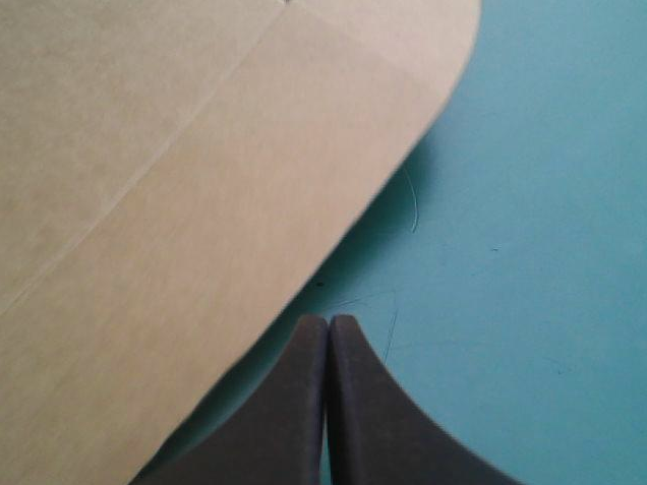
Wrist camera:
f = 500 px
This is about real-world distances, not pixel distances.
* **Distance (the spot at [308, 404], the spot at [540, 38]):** 30.4 centimeters
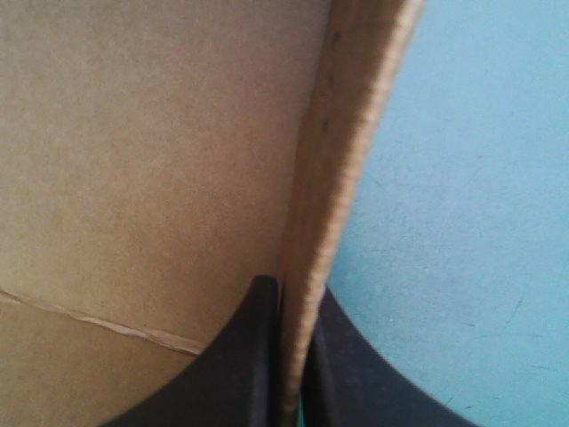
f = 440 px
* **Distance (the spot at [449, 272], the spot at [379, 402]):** 27.5 centimeters
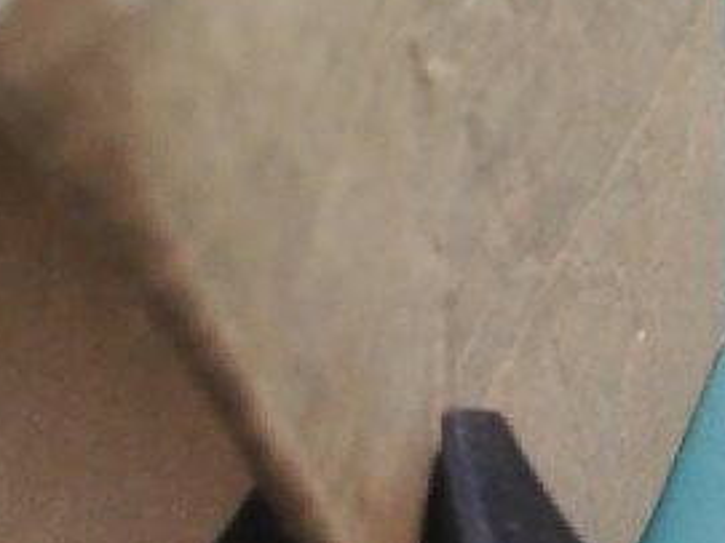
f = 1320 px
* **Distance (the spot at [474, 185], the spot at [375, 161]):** 1.9 centimeters
